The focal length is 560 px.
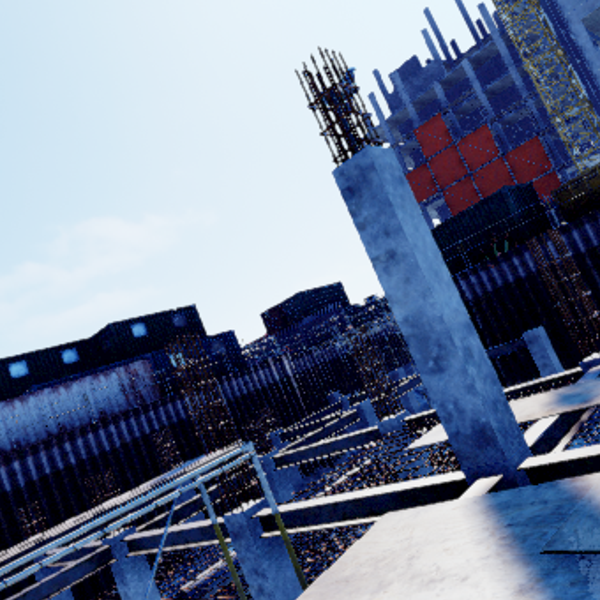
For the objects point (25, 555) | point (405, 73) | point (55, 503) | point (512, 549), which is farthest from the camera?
point (405, 73)

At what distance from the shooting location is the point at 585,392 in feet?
28.0

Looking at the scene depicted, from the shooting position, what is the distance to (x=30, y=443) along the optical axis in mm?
23903

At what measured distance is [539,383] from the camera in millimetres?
11308

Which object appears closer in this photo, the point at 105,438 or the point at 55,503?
the point at 55,503

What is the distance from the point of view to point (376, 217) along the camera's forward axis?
273 inches

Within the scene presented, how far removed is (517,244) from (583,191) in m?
3.23

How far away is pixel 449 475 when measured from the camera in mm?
7301

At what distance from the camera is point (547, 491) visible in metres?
5.34

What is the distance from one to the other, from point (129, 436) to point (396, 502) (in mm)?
19048

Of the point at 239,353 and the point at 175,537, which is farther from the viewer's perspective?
the point at 239,353

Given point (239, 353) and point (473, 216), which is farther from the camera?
point (239, 353)

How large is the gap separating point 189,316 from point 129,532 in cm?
2248

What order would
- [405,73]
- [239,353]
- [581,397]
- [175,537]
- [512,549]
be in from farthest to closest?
[405,73]
[239,353]
[175,537]
[581,397]
[512,549]

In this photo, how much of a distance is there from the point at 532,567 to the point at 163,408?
23611 millimetres

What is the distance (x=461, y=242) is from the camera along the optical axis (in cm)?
2627

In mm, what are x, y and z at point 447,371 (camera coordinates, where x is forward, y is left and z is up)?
(6669, -1734, -841)

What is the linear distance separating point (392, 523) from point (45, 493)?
754 inches

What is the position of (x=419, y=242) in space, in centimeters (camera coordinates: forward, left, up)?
(686, -144, 70)

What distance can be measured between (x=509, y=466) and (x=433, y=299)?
2058 millimetres

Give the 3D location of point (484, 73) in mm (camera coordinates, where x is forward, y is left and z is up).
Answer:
(65786, -21478, 26435)

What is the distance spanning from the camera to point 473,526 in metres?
5.23

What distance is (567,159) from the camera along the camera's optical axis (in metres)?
61.6
